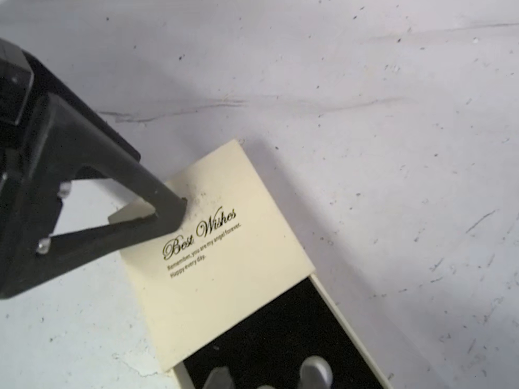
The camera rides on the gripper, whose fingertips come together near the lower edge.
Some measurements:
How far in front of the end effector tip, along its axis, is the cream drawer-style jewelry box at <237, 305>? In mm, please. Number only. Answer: 59
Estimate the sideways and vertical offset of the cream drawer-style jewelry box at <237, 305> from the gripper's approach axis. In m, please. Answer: left by 0.012, down by 0.030
